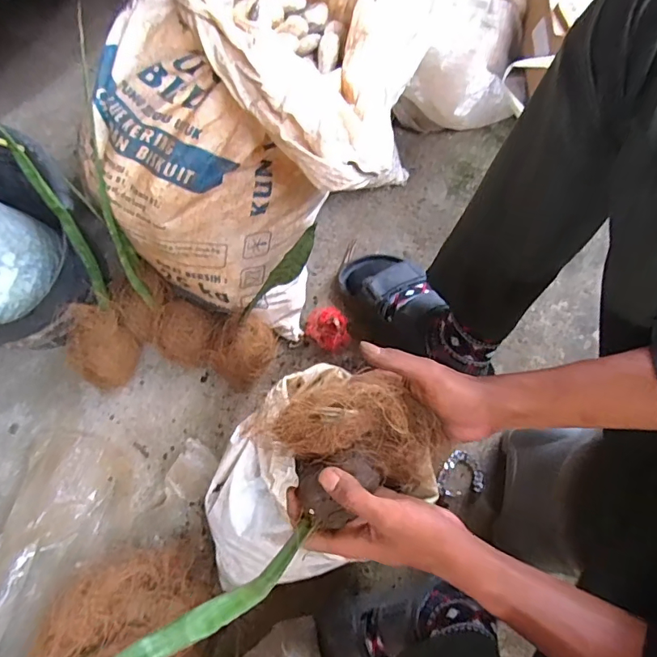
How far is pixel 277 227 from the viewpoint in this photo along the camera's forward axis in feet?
1.91

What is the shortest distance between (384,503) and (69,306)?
1.502ft

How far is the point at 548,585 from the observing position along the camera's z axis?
1.160 ft

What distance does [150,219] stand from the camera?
21.37 inches

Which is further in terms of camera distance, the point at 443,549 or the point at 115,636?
the point at 115,636

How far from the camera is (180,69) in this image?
0.49 m

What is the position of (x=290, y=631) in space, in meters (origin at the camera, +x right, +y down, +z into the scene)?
(-0.046, 0.368, 0.576)

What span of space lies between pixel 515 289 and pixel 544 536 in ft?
0.95

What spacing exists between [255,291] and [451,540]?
0.39m

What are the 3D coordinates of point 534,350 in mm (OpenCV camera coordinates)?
(302, 33, 697)

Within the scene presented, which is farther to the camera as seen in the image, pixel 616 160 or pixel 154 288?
pixel 154 288

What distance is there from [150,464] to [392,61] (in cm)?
62.6

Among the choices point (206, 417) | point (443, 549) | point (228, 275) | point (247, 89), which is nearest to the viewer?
point (443, 549)

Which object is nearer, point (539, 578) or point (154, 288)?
point (539, 578)

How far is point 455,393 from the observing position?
386 mm

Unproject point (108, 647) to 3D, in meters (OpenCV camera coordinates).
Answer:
(-0.235, 0.340, 0.505)

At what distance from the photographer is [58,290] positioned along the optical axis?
561mm

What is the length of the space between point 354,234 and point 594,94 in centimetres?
42.7

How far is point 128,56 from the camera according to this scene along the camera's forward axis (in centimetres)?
53.9

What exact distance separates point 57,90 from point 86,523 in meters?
0.69

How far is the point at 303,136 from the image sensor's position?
0.45m

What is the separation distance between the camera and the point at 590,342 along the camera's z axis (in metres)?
0.70

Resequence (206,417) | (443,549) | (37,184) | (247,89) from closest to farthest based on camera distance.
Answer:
(443,549) < (247,89) < (37,184) < (206,417)
